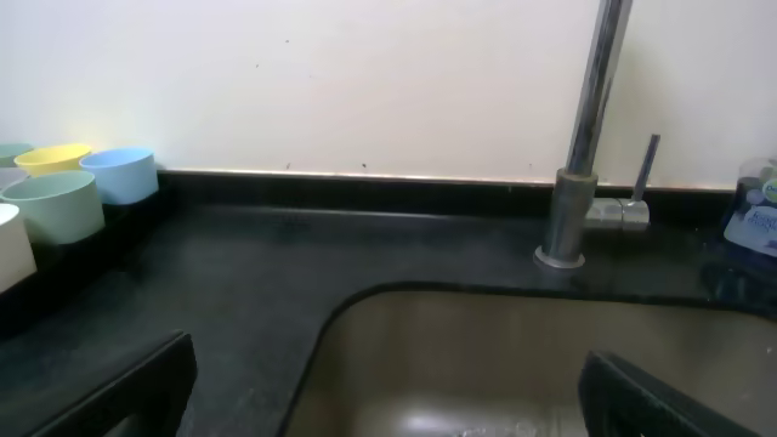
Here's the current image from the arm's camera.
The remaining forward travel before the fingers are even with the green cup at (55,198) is 264 mm.
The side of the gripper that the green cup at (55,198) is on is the left.
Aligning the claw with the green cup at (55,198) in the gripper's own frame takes 319 mm to the left and 81 mm down.
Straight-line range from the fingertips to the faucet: 330 mm.
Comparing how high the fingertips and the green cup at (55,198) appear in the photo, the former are lower.
